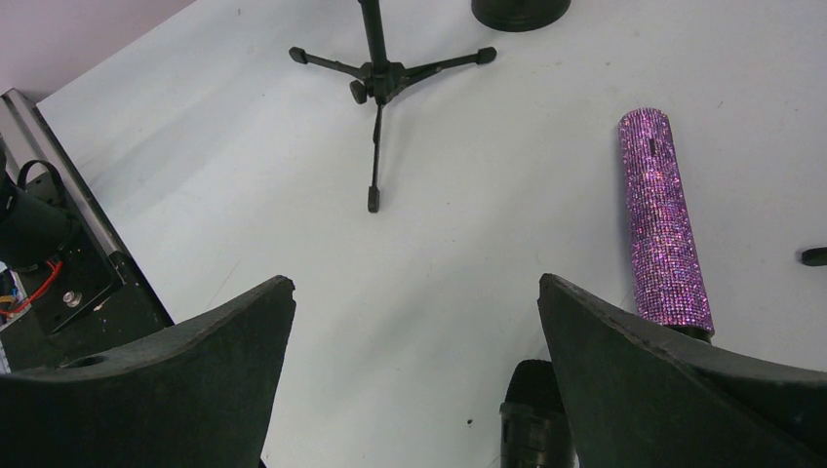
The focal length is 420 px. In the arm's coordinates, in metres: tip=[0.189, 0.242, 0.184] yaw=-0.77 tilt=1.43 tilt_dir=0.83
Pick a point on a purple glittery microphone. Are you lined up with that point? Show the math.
Purple glittery microphone: at (670, 292)
Where the gripper would land if lowered vertically: (462, 383)
Gap right in the picture ≈ 0.135 m
Gap up in the picture ≈ 0.042 m
Picture right, in the arm's axes = (cos(yaw), sin(yaw)) = (cos(-0.77), sin(-0.77)) = (0.718, -0.696)
Picture up, in the arm's axes = (-sin(yaw), cos(yaw)) = (0.696, 0.718)
Move = gap right × picture right + gap up × picture up = 0.135 × (0.718, -0.696) + 0.042 × (0.696, 0.718) = (0.126, -0.064) m
Goal = tip + move = (0.189, 0.242) + (0.126, -0.064) = (0.315, 0.178) m
Length of the move = √(0.126² + (-0.064)²) = 0.141 m
Lined up (within 0.02 m)? 0.141 ≥ 0.02, so no
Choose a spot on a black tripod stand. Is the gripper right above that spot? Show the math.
Black tripod stand: at (383, 77)
Where the gripper would land if lowered vertically: (462, 383)
Gap right in the picture ≈ -0.051 m
Gap up in the picture ≈ 0.254 m
Picture right, in the arm's axes = (cos(yaw), sin(yaw)) = (cos(-0.77), sin(-0.77)) = (0.718, -0.696)
Picture up, in the arm's axes = (-sin(yaw), cos(yaw)) = (0.696, 0.718)
Move = gap right × picture right + gap up × picture up = -0.051 × (0.718, -0.696) + 0.254 × (0.696, 0.718) = (0.140, 0.218) m
Goal = tip + move = (0.189, 0.242) + (0.140, 0.218) = (0.329, 0.460) m
Length of the move = √(0.140² + 0.218²) = 0.259 m
Lined up (within 0.02 m)? 0.259 ≥ 0.02, so no
